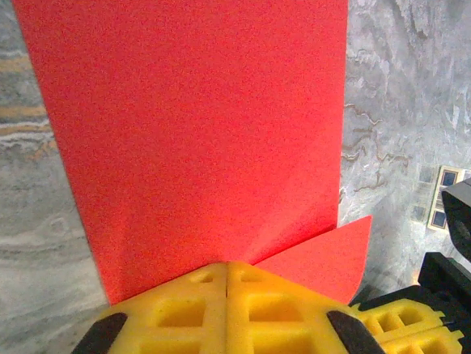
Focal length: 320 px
how much to nudge the hand left or right for the red paper near (192, 80)
In cm, please.
Answer:
0.8 cm left.
How much reach is still needed along the approach axis to get level with the red paper near (192, 80)? In cm, please.
Answer:
Around 0.6 cm.
in my own camera frame should I move up or down so I'm pointing straight at the red paper near (192, 80)
Answer:
Up.
